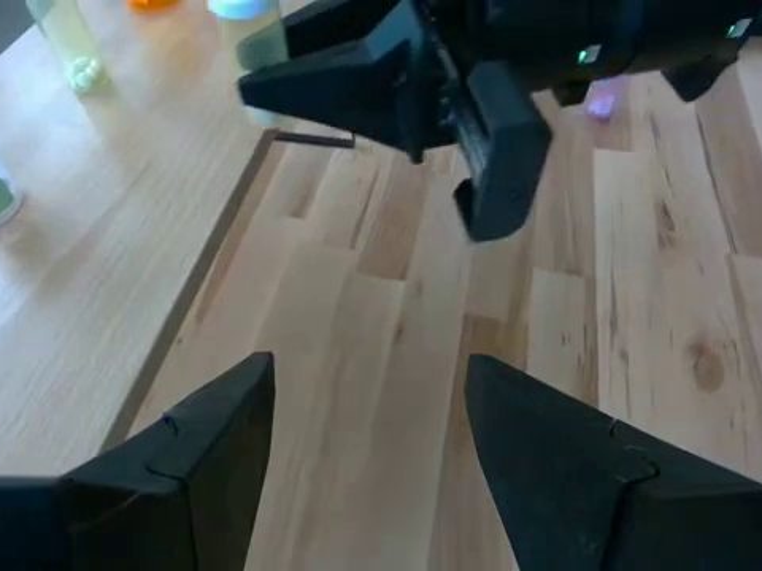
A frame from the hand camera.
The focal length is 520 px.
(1) Which side should the yellowish bottle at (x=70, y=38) be moved toward, right or left in this photo, to come in line with the gripper?
Solution: right
(2) Would the fingertips end up short of the yellowish bottle if the gripper moved forward exactly 0.09 m? Answer yes or no.
Solution: yes
